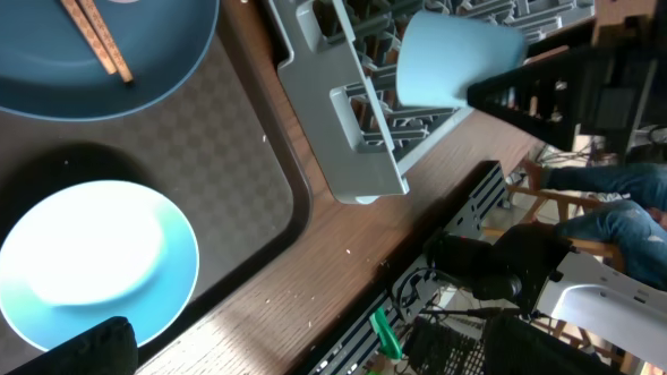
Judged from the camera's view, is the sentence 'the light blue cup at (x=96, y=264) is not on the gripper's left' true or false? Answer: false
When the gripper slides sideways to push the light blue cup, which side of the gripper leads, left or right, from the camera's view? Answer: left
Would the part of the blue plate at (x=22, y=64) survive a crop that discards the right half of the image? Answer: yes
